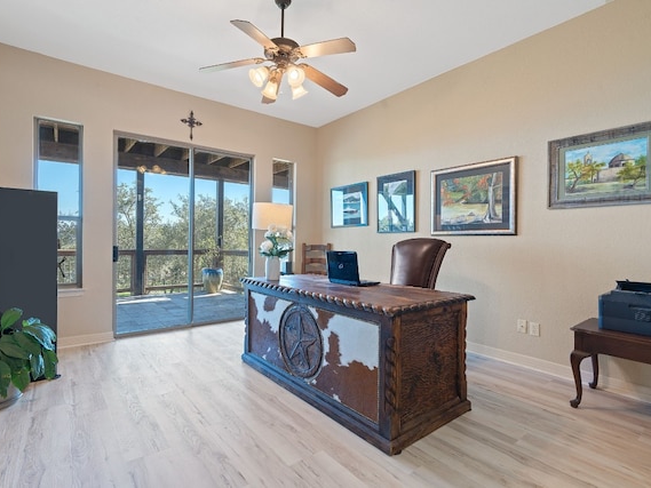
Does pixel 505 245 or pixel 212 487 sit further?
pixel 505 245

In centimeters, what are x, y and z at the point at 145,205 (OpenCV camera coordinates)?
(-215, -46, 394)

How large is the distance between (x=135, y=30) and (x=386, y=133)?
283 cm

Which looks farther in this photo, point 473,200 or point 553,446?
point 473,200

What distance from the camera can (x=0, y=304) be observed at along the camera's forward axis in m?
2.45

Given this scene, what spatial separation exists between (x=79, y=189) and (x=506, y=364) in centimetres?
456

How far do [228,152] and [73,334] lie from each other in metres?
2.76

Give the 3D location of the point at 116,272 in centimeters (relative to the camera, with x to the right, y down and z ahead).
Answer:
(-235, 32, 369)

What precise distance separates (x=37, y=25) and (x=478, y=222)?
431 centimetres

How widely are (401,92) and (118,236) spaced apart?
3.69 metres

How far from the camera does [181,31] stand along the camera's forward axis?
287cm

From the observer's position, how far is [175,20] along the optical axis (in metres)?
2.72

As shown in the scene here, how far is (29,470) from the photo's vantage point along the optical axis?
1538 mm

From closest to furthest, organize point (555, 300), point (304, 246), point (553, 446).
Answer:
1. point (553, 446)
2. point (555, 300)
3. point (304, 246)

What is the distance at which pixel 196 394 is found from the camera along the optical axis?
2.36 metres

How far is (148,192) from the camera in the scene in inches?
155

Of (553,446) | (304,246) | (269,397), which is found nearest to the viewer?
(553,446)

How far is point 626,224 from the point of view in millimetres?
2535

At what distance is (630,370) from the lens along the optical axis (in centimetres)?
250

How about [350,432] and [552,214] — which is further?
[552,214]

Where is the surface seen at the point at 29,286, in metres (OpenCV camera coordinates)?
(-2.33, 0.33, 2.56)

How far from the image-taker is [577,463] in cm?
173

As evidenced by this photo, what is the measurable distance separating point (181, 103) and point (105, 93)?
2.61 feet
